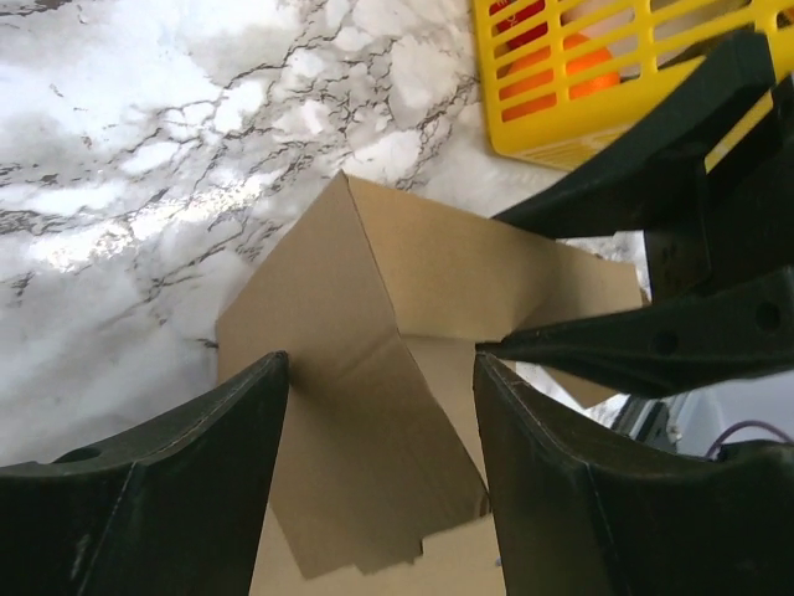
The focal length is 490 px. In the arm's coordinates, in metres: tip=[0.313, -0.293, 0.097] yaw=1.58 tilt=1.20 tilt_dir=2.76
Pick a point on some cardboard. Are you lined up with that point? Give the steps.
Cardboard: at (379, 292)
Spot straight below the gripper: (379, 365)
Offset right in the image ≈ -0.010 m
Offset up in the image ≈ 0.020 m
Image right, in the arm's axes = (cos(yaw), sin(yaw)) = (cos(1.58), sin(1.58)) = (-0.009, 1.000)
Image up, in the arm's axes = (-sin(yaw), cos(yaw)) = (-1.000, -0.009)
Move = offset right * image right + offset up * image up = -0.010 * (-0.009, 1.000) + 0.020 * (-1.000, -0.009) = (-0.020, -0.010) m
Goal = tip + move = (0.313, -0.293) + (-0.020, -0.010) = (0.293, -0.303) m
Length of the move = sqrt((-0.020)^2 + (-0.010)^2) = 0.022 m
Lined up (within 0.02 m)? 0.022 >= 0.02, so no
